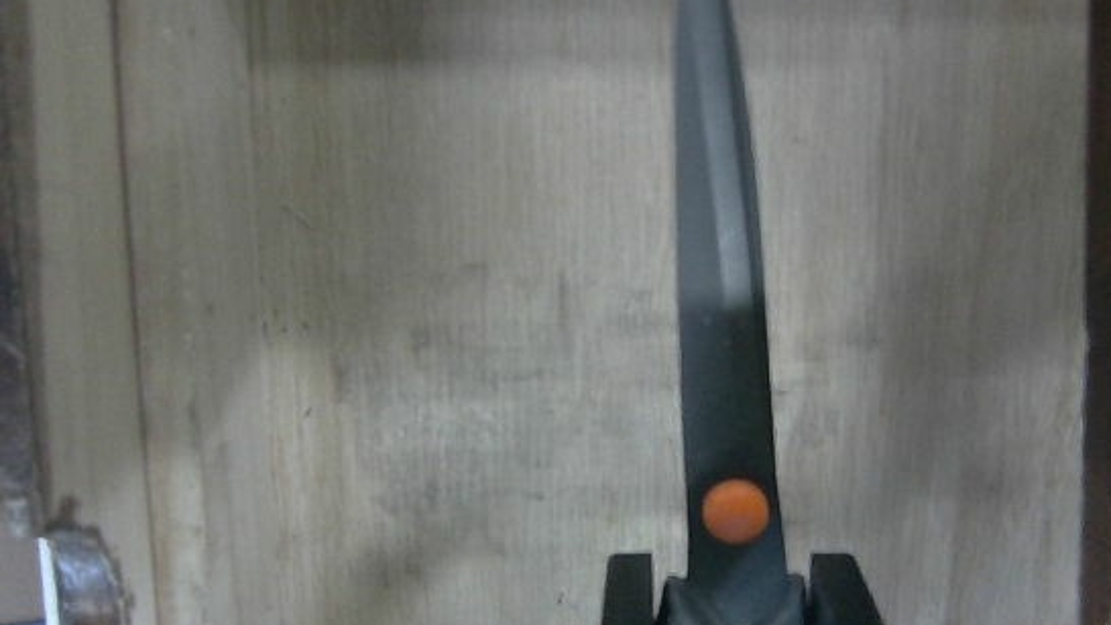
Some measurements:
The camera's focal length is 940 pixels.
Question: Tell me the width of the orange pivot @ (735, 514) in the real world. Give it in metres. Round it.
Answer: 0.01 metres

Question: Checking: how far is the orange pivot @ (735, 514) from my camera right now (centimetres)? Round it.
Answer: 14 centimetres

